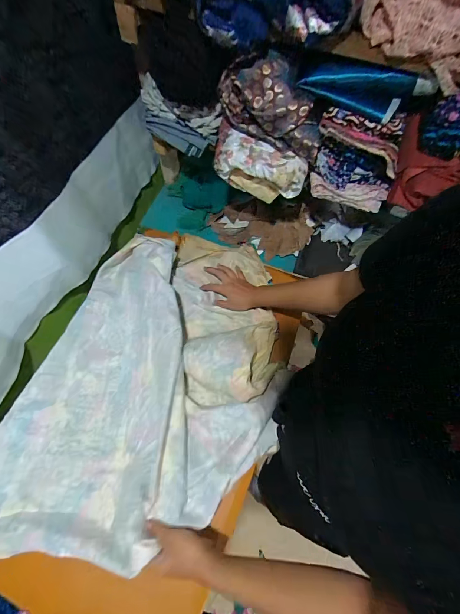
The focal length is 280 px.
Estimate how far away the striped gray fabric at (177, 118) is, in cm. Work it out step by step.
Edge pixels: (140, 97), (218, 131)
Actual size ≈ 20.4 cm
Apparent size = √((218 - 140)² + (131 - 97)²) = 85 px
Distance from the camera = focal length · actual size / apparent size = 280 · 20.4 / 85 = 67.2 cm
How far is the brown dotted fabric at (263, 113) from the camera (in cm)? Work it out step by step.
Edge pixels: (236, 60), (311, 163)
Actual size ≈ 25.0 cm
Apparent size = √((311 - 236)² + (163 - 60)²) = 127 px
Distance from the camera = focal length · actual size / apparent size = 280 · 25.0 / 127 = 55.1 cm
